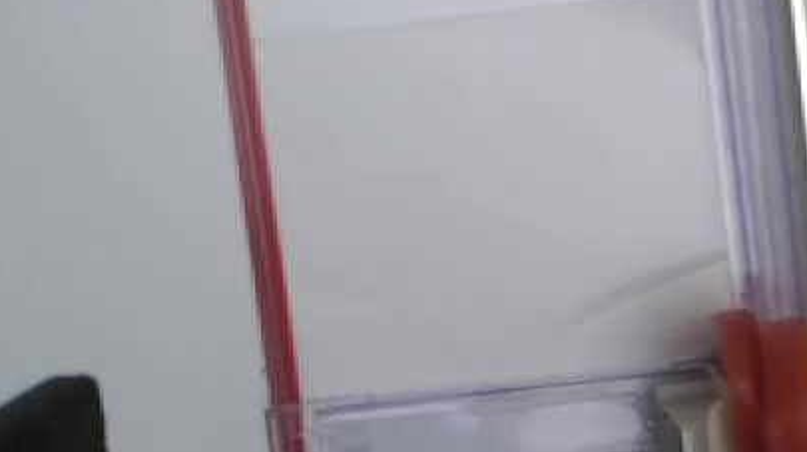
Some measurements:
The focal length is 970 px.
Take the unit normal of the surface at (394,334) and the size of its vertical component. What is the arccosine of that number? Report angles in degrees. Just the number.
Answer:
0
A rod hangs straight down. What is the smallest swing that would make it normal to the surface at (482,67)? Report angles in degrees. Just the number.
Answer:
0
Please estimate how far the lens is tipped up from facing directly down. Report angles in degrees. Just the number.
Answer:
8
